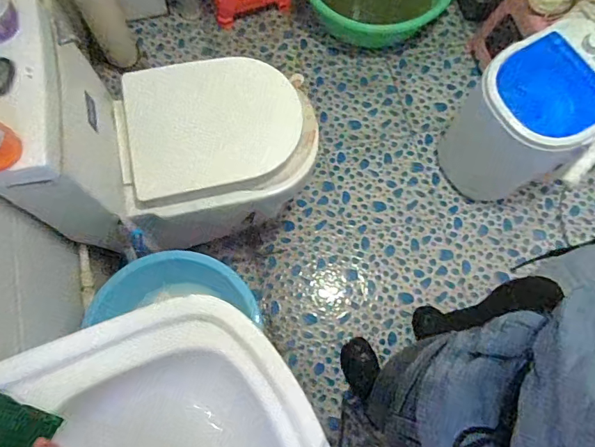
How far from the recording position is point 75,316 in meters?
1.006

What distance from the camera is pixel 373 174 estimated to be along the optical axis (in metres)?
1.559

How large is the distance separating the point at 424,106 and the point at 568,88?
54.0 centimetres

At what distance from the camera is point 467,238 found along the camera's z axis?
1503 mm

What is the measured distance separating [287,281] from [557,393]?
1.189 m

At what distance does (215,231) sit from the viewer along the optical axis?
1.426 meters

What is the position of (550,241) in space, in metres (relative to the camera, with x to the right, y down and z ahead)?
(0.835, 0.061, 1.528)

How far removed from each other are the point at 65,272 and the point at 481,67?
1.596 metres

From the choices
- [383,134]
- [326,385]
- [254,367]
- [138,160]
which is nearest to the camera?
[254,367]

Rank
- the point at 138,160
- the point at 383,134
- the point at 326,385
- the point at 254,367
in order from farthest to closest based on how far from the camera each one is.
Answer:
the point at 383,134
the point at 326,385
the point at 138,160
the point at 254,367

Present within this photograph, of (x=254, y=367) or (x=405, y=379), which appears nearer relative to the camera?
(x=254, y=367)

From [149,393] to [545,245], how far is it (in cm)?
140.7

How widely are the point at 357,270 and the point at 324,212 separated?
22.2 centimetres

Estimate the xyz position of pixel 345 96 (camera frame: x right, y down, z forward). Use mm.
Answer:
(173, -466, 1657)

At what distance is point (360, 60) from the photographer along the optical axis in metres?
1.723

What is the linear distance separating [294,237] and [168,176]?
0.550 m

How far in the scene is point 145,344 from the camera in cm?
51.6

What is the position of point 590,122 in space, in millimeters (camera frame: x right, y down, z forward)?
(712, -244, 1139)

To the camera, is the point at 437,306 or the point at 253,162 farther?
the point at 437,306

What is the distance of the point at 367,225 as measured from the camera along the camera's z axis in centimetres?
149.9

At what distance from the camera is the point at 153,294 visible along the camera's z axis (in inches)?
42.40

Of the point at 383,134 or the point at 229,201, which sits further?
the point at 383,134

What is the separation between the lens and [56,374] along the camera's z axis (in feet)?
1.629
